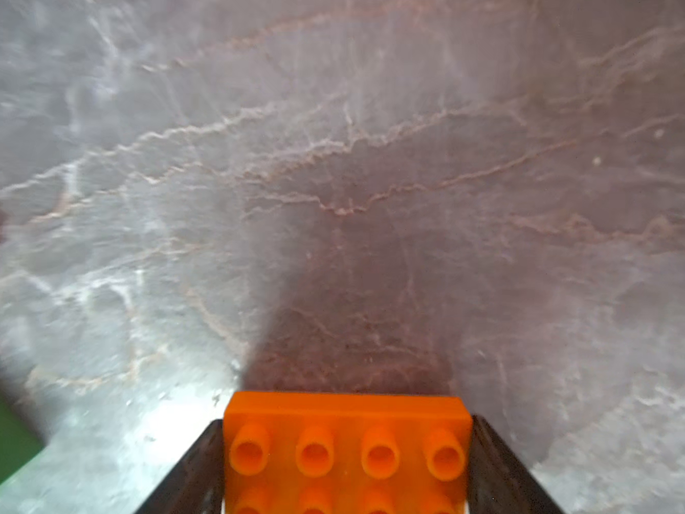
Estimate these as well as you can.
[INFO] camera depth of the orange brick at (345,472): 8.8 cm
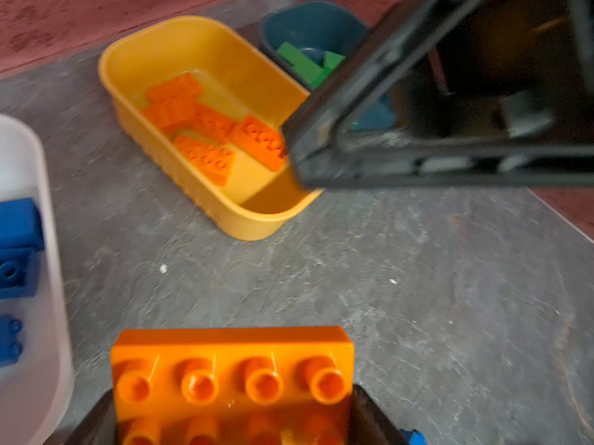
[INFO] camera depth of the desk at (423,285): 37.6 cm
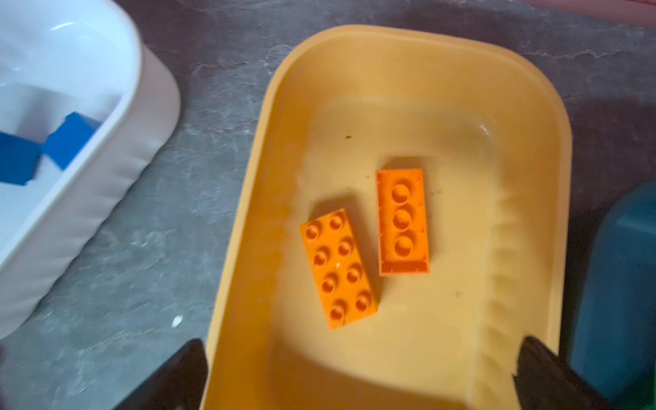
[INFO] camera depth of the point at (374,209): 22.8 cm
